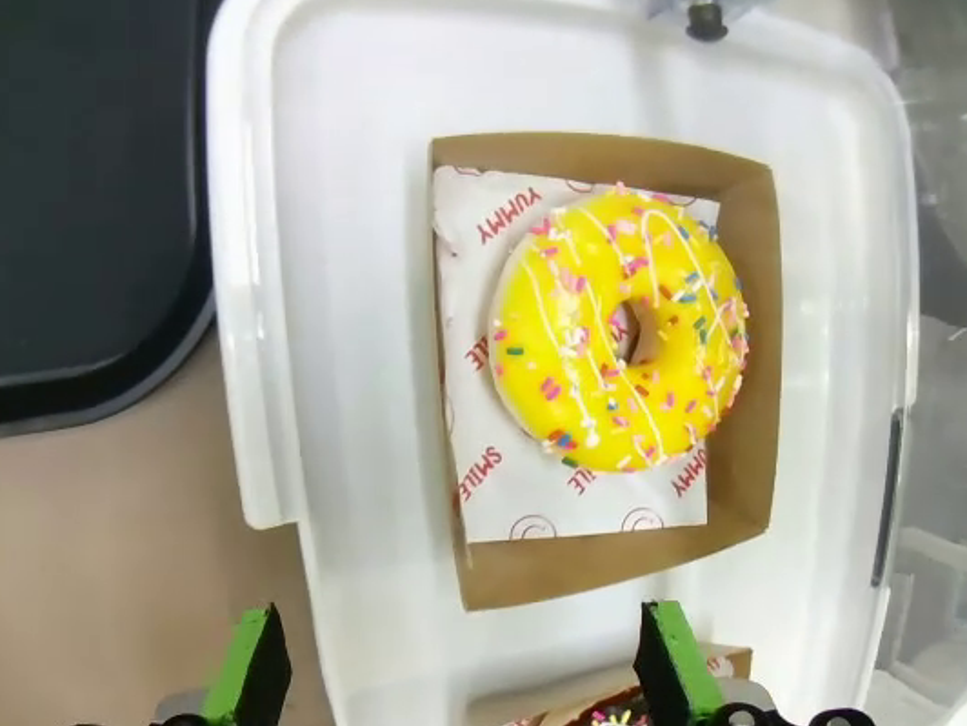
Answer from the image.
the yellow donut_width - 8.4 cm
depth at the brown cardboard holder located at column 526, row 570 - 21.1 cm
